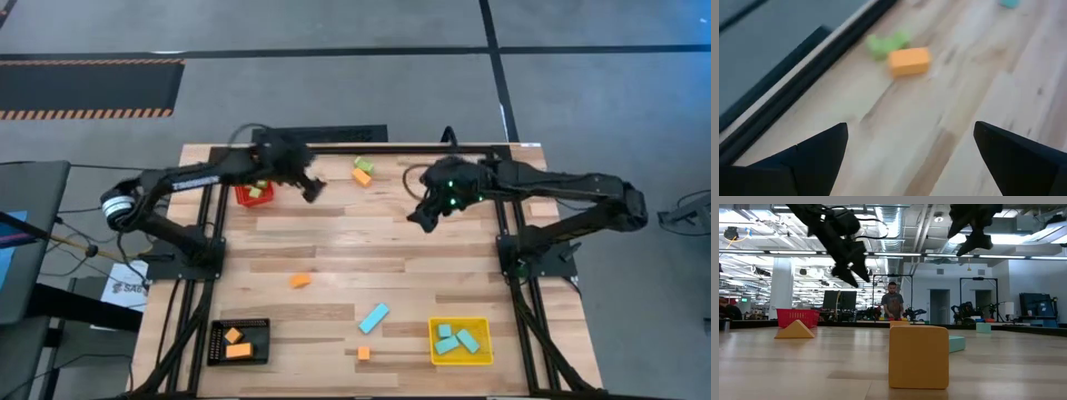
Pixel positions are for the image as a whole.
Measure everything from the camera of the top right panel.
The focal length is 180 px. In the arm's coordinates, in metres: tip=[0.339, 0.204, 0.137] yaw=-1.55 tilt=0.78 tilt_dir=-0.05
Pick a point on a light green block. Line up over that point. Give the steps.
Light green block: pixel (884, 44)
Where the gripper would land: (895, 157)
Offset right in the image ~ -0.019 m
Offset up in the image ~ 0.185 m
Image right, in the arm's axes = (cos(yaw), sin(yaw)) = (cos(-1.55), sin(-1.55)) = (0.021, -1.000)
Image up, in the arm's axes = (-sin(yaw), cos(yaw)) = (1.000, 0.021)
Move = offset right * image right + offset up * image up = -0.019 * (0.021, -1.000) + 0.185 * (1.000, 0.021) = (0.185, 0.023) m
Goal = tip + move = (0.339, 0.204) + (0.185, 0.023) = (0.524, 0.227) m
Distance to move = sqrt(0.185**2 + 0.023**2) = 0.186 m
Lined up before the move (within 0.02 m)? 0.186 >= 0.02, so no
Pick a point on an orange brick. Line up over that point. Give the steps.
Orange brick: pixel (909, 60)
Where the gripper would land: (895, 157)
Offset right in the image ~ 0.018 m
Offset up in the image ~ 0.134 m
Image right, in the arm's axes = (cos(yaw), sin(yaw)) = (cos(-1.55), sin(-1.55)) = (0.021, -1.000)
Image up, in the arm's axes = (-sin(yaw), cos(yaw)) = (1.000, 0.021)
Move = offset right * image right + offset up * image up = 0.018 * (0.021, -1.000) + 0.134 * (1.000, 0.021) = (0.134, -0.015) m
Goal = tip + move = (0.339, 0.204) + (0.134, -0.015) = (0.473, 0.189) m
Distance to move = sqrt(0.134**2 + (-0.015)**2) = 0.135 m
Lined up before the move (within 0.02 m)? 0.135 >= 0.02, so no
